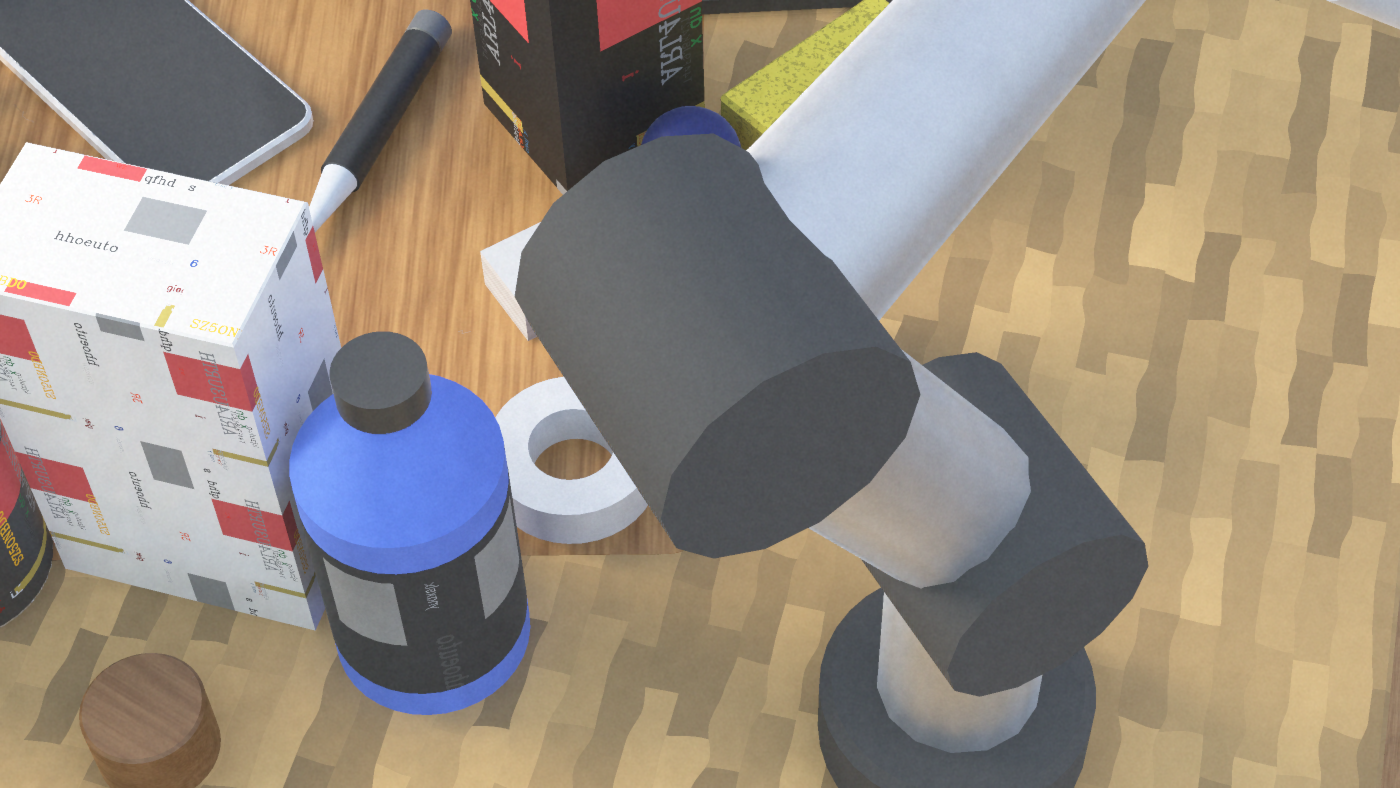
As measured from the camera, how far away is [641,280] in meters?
0.562

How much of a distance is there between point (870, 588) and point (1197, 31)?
31.7 centimetres

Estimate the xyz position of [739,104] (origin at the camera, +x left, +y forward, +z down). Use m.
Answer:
(-0.016, 0.970, -0.116)

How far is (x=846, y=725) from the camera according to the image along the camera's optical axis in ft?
2.615

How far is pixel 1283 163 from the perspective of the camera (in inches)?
38.86

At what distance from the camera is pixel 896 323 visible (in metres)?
0.942

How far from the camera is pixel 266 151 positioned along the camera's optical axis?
99.4 centimetres

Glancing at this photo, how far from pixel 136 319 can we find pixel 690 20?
0.976 ft

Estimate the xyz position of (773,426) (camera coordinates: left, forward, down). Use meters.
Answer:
(-0.017, 0.554, 0.007)

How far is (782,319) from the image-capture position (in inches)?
21.60

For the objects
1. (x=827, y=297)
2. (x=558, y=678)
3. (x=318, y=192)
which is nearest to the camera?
(x=827, y=297)

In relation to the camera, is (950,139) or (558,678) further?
(558,678)

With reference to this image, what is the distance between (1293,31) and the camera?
3.385 ft

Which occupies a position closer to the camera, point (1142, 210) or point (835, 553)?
point (835, 553)

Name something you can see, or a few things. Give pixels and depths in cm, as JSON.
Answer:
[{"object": "bottle", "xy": [411, 530], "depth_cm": 75.5}, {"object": "marker", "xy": [379, 112], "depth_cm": 99.2}]

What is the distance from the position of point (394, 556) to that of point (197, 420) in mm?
78

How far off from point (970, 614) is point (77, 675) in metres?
0.344

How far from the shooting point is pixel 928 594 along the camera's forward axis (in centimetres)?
69.8
